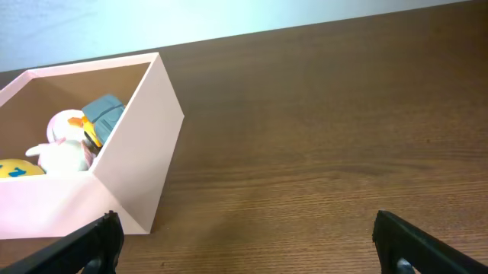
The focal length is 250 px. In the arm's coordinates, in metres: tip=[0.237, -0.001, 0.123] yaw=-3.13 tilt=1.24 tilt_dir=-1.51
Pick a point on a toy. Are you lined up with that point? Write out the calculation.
Toy: at (16, 167)
Going straight down, the gripper lands: below the image
Error right in the image ≈ -0.240 m
Error up in the image ≈ 0.111 m
Image right, in the arm's axes = (cos(yaw), sin(yaw)) = (cos(-3.13), sin(-3.13)) = (-1.000, -0.012)
Image up, in the arm's axes = (-sin(yaw), cos(yaw)) = (0.012, -1.000)
Move = error right × image right + error up × image up = -0.240 × (-1.000, -0.012) + 0.111 × (0.012, -1.000) = (0.241, -0.108) m
New position = tip + move = (0.237, -0.001) + (0.241, -0.108) = (0.478, -0.109) m
Distance to move = √(0.241² + (-0.108)²) = 0.264 m
Lined up (within 0.02 m)? 0.264 ≥ 0.02, so no
